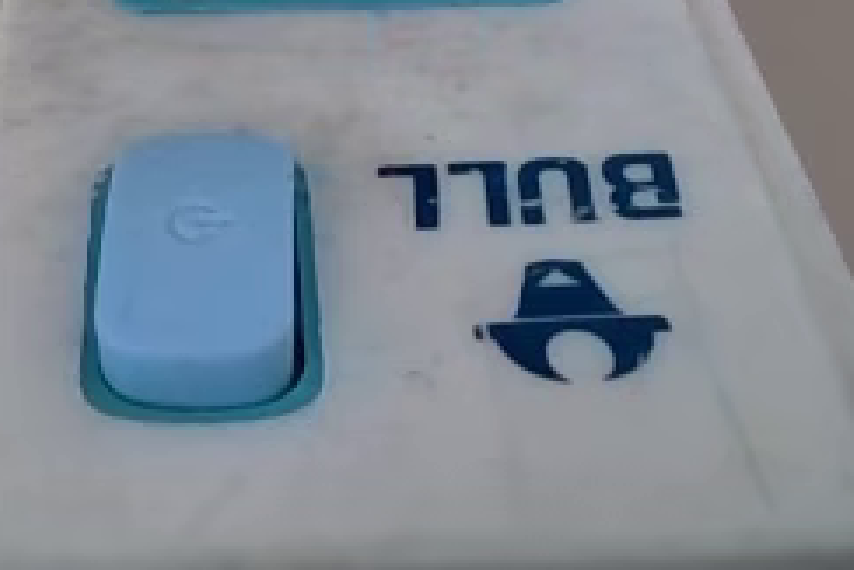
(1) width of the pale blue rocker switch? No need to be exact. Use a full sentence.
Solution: To fit around the pale blue rocker switch, the fingers should spread 11 mm.
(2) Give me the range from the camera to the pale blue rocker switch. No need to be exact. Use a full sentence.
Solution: The pale blue rocker switch has a depth from the camera of 74 mm.
